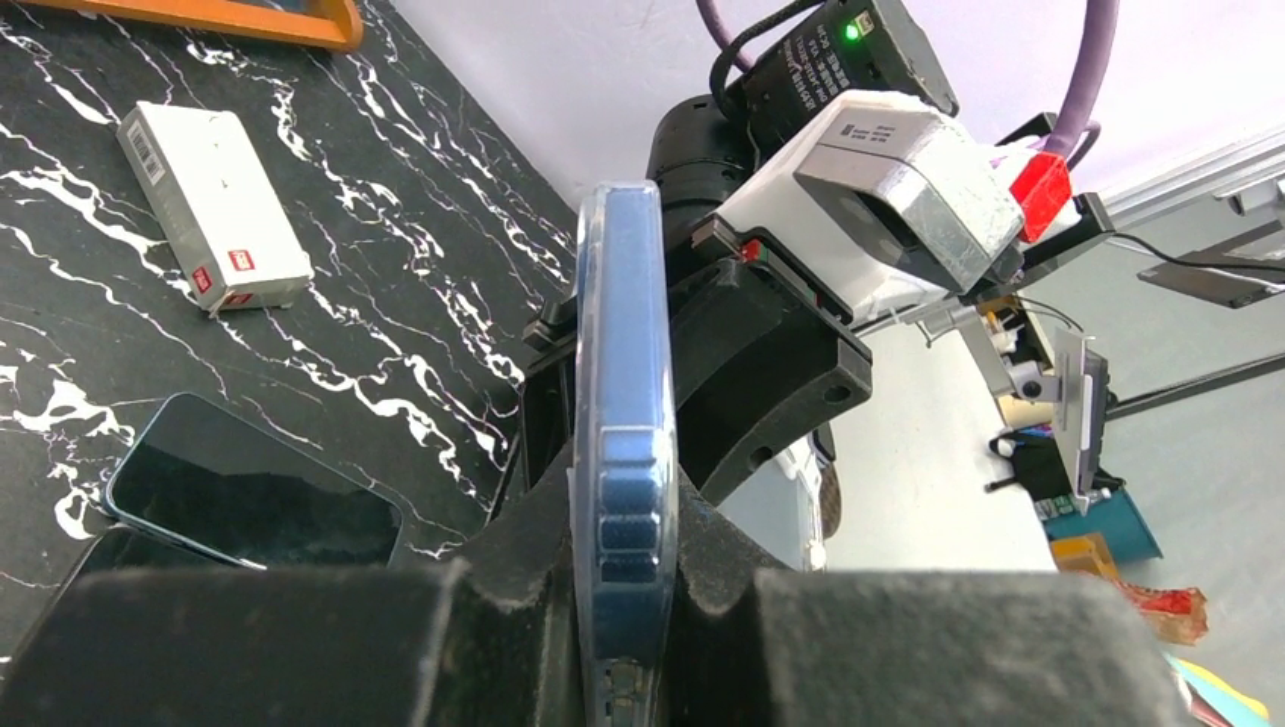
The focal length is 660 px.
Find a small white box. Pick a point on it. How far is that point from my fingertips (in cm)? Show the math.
Where the fingertips would meet: pixel (620, 447), depth ~ 14.9 cm
Small white box: pixel (190, 150), depth ~ 36.0 cm
Ahead = object depth - fingertip depth = 36.0 - 14.9 = 21.1 cm
Right of the fingertips ~ -24.3 cm
Down from the fingertips ~ -14.0 cm
Total distance = sqrt(ahead**2 + right**2 + down**2) = sqrt(21.1**2 + (-24.3)**2 + (-14.0)**2) = 35.1 cm
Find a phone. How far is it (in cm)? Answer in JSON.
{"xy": [215, 485], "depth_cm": 33.2}
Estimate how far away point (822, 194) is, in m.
0.17
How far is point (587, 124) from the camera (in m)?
0.72
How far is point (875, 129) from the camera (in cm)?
16.0
